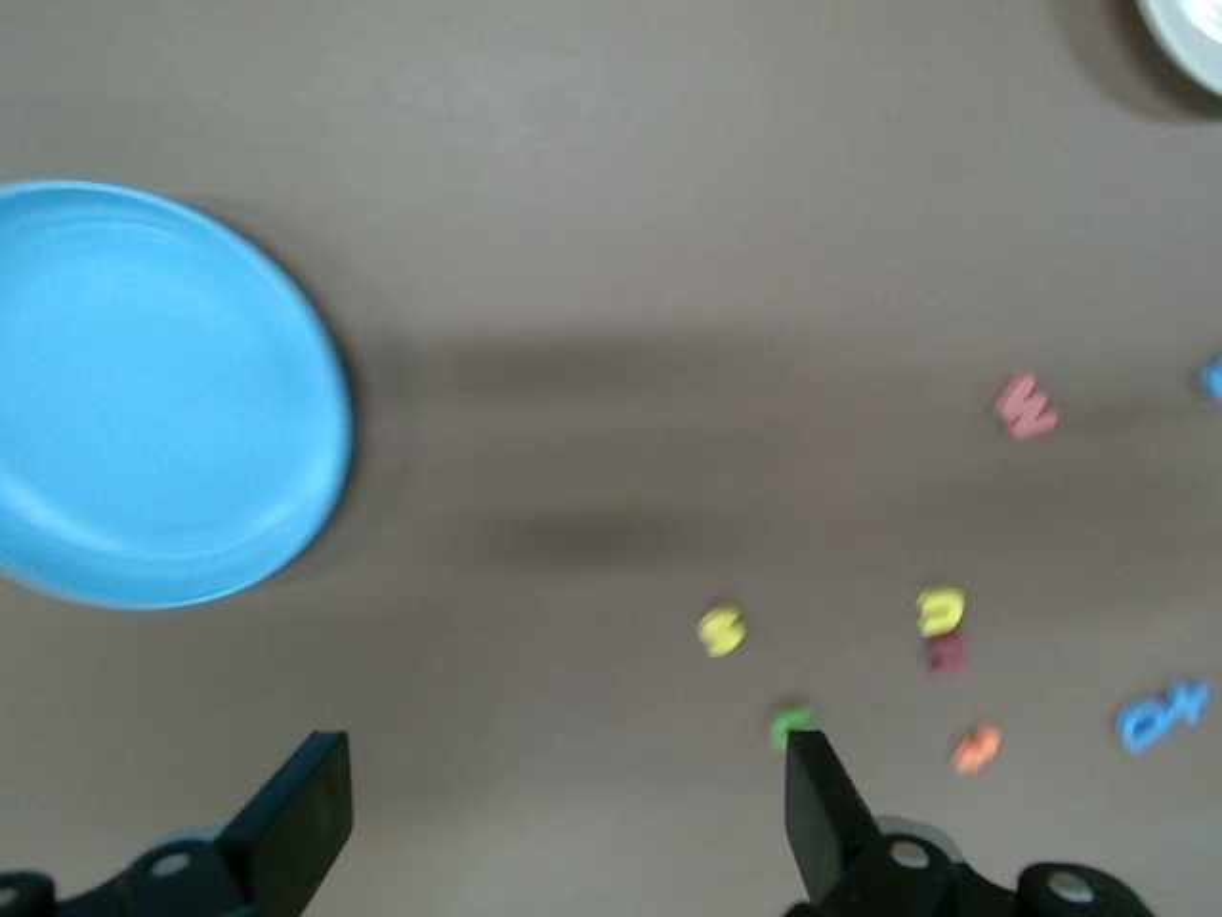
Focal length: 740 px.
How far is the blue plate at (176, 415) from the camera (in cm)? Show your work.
Actual size ≈ 19.1 cm
Edges: (175, 205), (175, 604)
Size in the image = 604 − 205 = 399 px
Distance from the camera = focal length × actual size ÷ size in the image = 740 × 19.1 ÷ 399 = 35.4 cm
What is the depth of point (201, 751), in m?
0.420
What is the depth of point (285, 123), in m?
0.327
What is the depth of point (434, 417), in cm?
37.5
